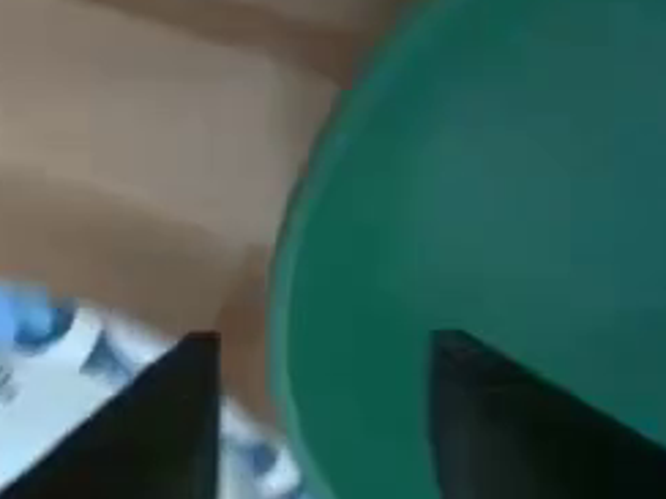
The spot at (186, 164) is how far from the camera in inches? about 8.1 inches
Find the depth of the spot at (148, 39). I need it in inches. about 7.5 inches
Estimate the camera's range to the spot at (607, 137). I need it in inches. about 7.3 inches
Is the spot at (629, 224) further away from the camera than the spot at (519, 394)? yes
